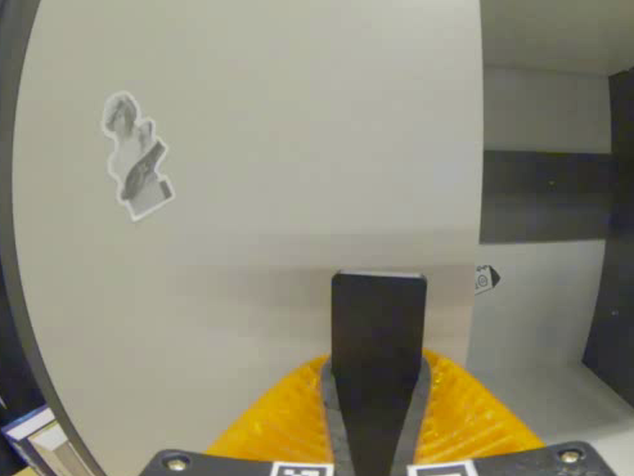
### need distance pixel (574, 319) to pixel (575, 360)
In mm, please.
38 millimeters or so.

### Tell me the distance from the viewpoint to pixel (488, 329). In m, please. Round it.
Roughly 0.23 meters.

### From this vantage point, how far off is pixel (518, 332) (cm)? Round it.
Depth: 22 centimeters.

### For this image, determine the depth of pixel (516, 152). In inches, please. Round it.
Estimated at 8 inches.

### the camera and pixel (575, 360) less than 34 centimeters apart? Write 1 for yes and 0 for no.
1

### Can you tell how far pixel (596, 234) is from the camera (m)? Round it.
I'd estimate 0.20 meters.

